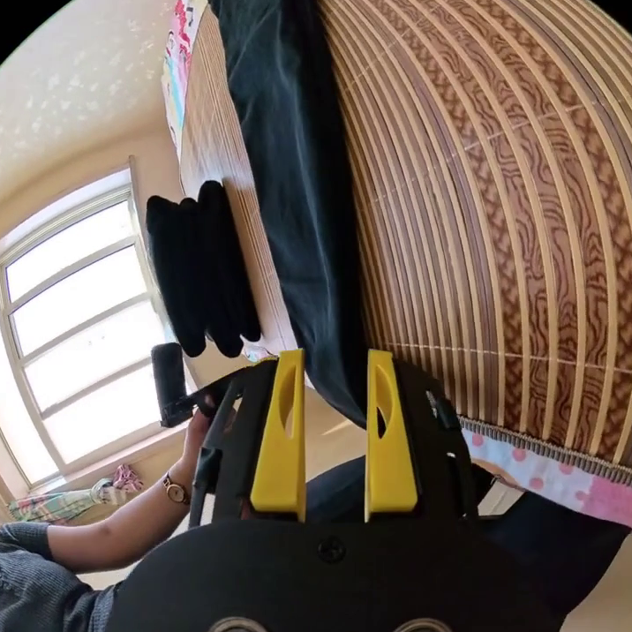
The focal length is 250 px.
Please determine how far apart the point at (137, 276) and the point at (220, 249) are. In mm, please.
Best guess: 1251 mm.
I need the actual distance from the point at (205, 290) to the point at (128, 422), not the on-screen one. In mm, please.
1469 mm or so.
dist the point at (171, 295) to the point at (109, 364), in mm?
Around 1332 mm.
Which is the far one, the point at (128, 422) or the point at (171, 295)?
The point at (128, 422) is the farther one.
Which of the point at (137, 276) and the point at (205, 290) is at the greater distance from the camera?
The point at (137, 276) lies farther out.
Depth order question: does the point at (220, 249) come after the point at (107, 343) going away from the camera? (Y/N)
N
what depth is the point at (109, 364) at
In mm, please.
Somewhere near 1199 mm.
